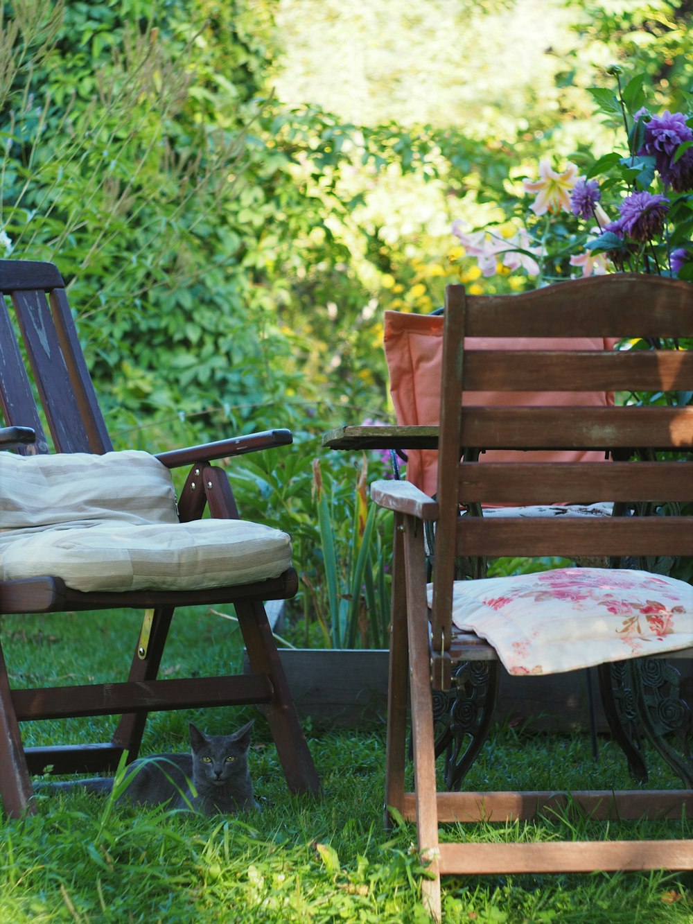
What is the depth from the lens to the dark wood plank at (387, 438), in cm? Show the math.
Edges: (322, 437), (438, 439)
Actual size across the view ~ 23.2 cm
Apparent size = sqrt((438 - 322)**2 + (439 - 437)**2) = 116 px
Focal length ~ 1920 px
Distance = focal length * actual size / apparent size = 1920 * 23.2 / 116 = 384.0 cm
